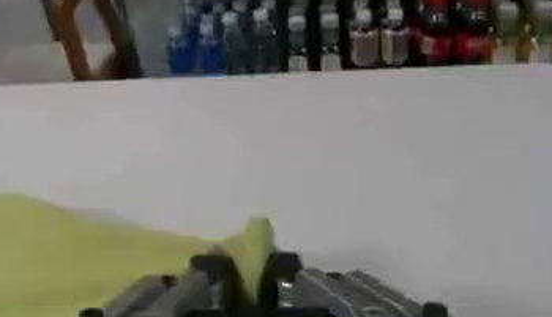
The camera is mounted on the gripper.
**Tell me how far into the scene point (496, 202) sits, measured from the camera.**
28.6cm

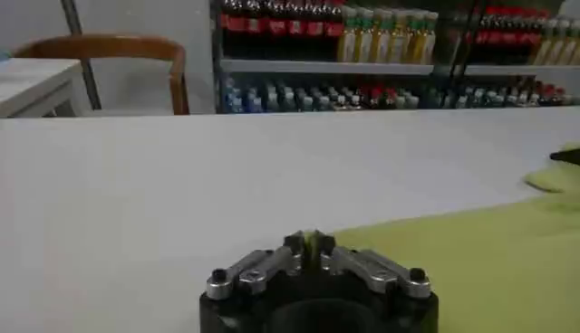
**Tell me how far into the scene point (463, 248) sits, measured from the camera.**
23.6cm

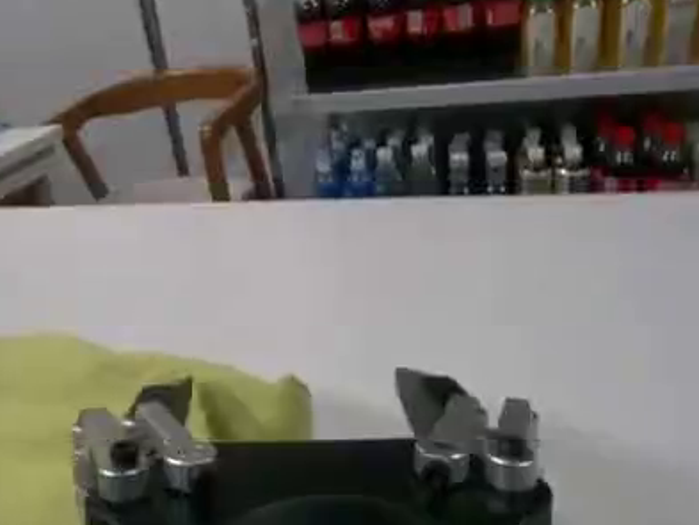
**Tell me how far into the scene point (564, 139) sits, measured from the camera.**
125.6cm

